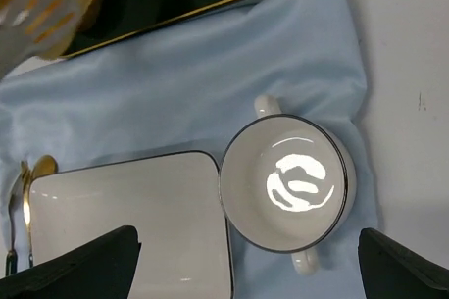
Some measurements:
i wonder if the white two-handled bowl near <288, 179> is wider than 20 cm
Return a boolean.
false

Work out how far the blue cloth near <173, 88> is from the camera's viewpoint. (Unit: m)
0.382 m

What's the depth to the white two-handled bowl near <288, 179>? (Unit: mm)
335 mm

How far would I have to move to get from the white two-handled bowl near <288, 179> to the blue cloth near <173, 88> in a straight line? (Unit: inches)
6.0 in

